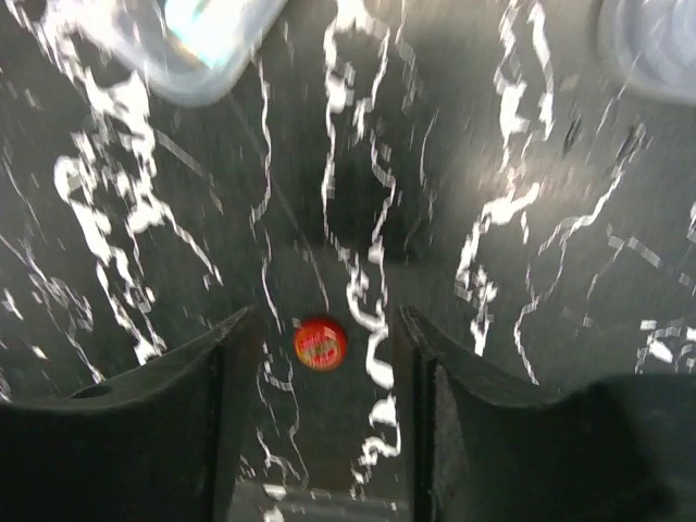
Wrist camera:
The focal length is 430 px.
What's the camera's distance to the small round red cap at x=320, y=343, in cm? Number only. 21.2
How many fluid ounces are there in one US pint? There are 16 US fluid ounces in one US pint.
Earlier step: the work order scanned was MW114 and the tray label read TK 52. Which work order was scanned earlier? MW114
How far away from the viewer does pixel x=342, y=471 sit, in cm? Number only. 26.5
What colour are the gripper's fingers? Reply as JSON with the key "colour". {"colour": "black"}
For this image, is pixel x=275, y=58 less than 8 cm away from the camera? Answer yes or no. no
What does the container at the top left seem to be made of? Clear plastic
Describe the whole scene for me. A robot gripper is held over a dark, marble-look surface with white veins. A small round red object with yellow markings lies on the surface between the two black fingers. Parts of two clear containers show at the top left and top right.
